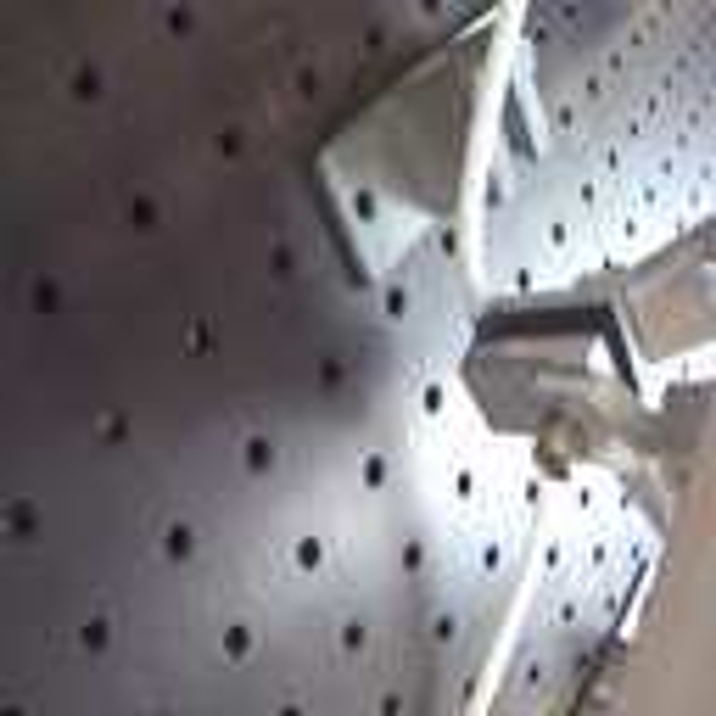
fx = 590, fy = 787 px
- distance camera to the fixture at 405,153: 15.0 centimeters
- the spot at 81,137 distance to camera: 10.5 centimeters
- the fixture at 405,153 → the spot at 338,58 length: 2.6 centimeters
